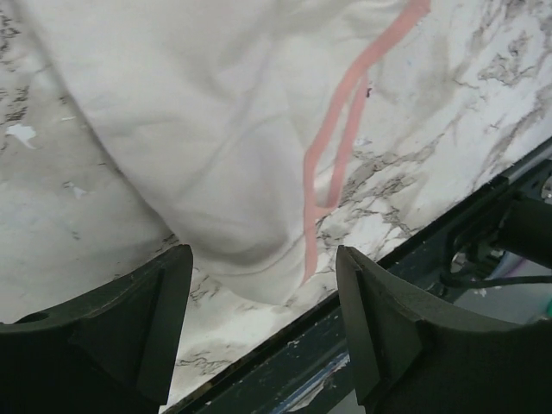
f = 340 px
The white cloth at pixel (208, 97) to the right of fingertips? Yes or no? no
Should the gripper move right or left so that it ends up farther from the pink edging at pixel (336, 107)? left
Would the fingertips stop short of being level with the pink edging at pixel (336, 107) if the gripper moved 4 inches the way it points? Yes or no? no
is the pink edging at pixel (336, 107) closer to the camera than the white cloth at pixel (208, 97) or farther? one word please farther
